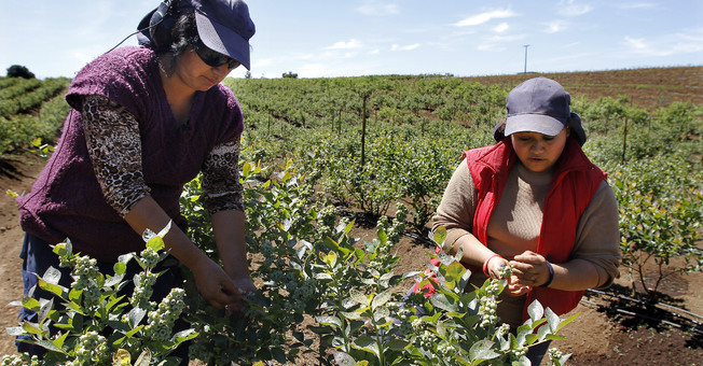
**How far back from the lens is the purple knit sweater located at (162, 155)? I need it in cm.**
139

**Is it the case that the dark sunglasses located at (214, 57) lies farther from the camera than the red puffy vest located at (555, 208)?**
no

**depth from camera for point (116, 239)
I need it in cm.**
141

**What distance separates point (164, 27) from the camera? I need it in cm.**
134

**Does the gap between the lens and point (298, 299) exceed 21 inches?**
yes

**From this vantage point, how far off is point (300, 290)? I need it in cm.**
121

